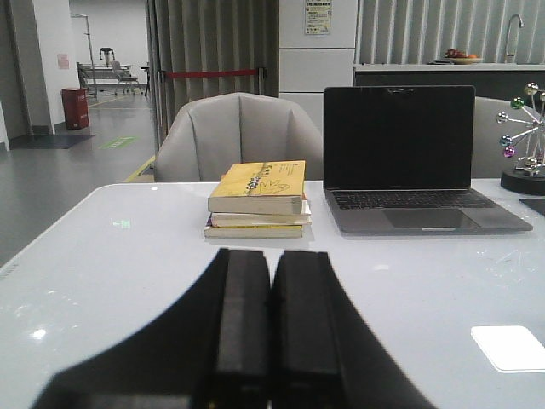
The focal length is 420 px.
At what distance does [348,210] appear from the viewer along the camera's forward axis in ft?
2.412

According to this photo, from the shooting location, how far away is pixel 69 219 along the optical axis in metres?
0.740

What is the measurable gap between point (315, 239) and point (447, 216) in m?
0.237

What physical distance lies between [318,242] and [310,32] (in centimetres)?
286.8

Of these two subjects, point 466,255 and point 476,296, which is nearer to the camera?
point 476,296

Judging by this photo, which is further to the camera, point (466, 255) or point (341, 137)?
point (341, 137)

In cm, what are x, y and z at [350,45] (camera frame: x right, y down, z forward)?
(59.2, -107.4, 321.9)

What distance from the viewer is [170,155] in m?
1.105

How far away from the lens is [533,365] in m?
0.382

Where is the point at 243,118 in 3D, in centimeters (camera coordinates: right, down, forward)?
(-8.9, -19.7, 123.4)

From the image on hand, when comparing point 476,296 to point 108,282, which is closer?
point 476,296

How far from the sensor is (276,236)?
64.9cm

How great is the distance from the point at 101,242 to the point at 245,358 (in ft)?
2.068

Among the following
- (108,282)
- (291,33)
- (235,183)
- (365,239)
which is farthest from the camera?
(291,33)

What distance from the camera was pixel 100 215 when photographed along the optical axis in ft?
2.486

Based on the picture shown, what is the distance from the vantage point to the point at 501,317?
1.485 feet

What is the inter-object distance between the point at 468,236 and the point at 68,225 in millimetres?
654

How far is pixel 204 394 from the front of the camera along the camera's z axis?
2.57 inches

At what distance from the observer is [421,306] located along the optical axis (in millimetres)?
473

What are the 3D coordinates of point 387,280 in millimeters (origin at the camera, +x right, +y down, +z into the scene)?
(143, 120, 526)

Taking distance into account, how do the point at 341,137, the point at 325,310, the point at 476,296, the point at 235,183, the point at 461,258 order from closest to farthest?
the point at 325,310
the point at 476,296
the point at 461,258
the point at 235,183
the point at 341,137

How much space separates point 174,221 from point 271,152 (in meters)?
0.531

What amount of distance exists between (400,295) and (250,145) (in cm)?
80.2
